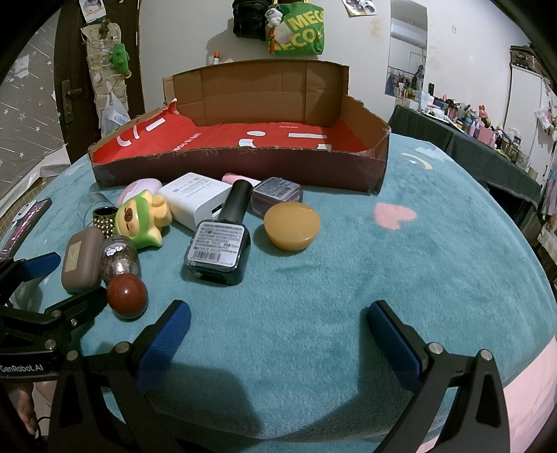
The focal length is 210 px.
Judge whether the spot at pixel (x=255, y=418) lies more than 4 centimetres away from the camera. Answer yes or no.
Yes.

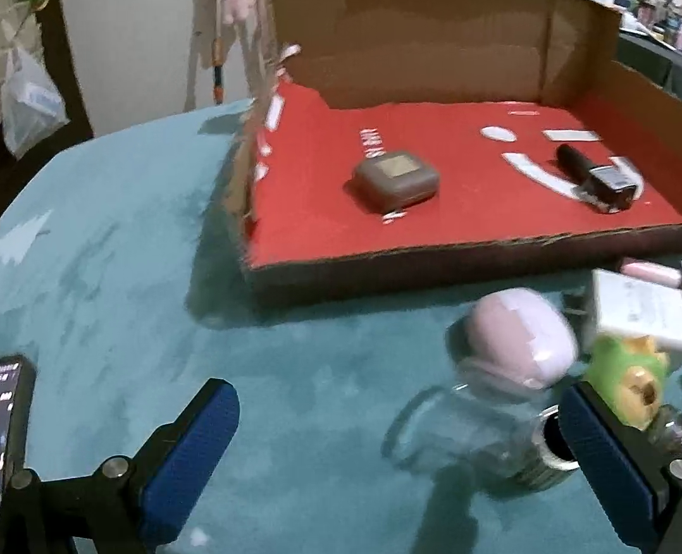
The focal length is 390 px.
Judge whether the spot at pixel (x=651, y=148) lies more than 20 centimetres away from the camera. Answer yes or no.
Yes.

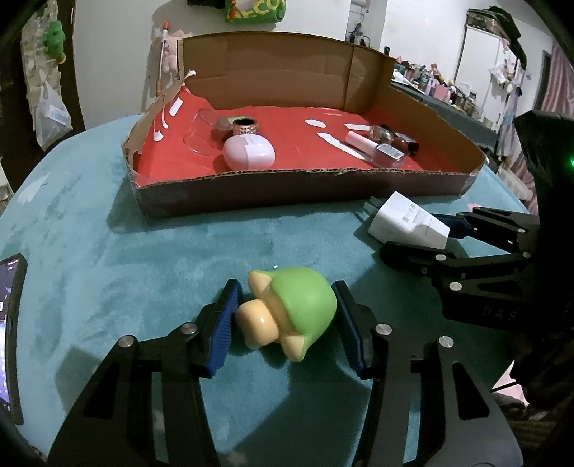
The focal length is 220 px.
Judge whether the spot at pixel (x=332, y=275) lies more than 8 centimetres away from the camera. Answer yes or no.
Yes.

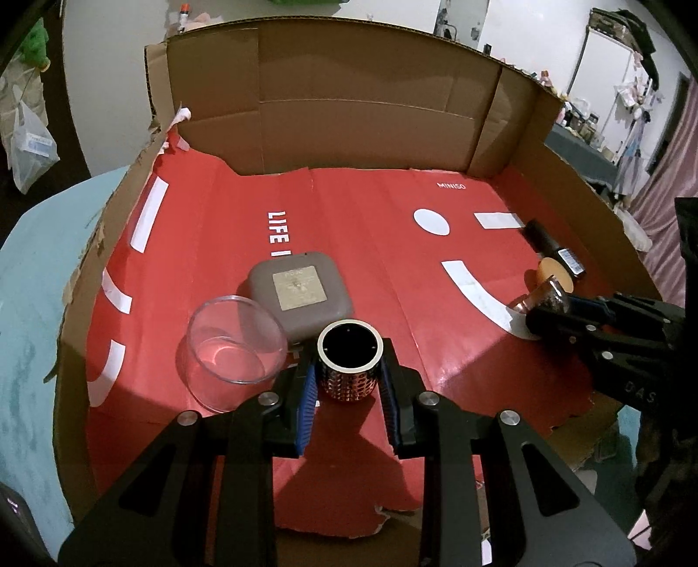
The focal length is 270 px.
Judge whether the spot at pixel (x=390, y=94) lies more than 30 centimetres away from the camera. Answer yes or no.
No.

